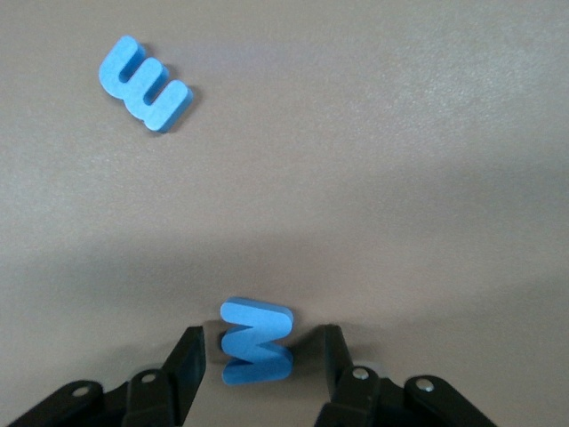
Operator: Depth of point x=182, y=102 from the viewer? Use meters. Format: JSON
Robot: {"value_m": 0.143}
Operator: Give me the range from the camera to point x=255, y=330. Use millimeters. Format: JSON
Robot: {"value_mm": 149}
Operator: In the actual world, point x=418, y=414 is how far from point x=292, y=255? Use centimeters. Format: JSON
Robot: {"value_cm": 7.6}
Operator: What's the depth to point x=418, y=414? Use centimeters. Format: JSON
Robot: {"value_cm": 9.8}
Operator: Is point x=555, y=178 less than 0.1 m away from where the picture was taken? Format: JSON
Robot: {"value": false}
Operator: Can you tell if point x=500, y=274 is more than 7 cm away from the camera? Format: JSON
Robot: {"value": true}
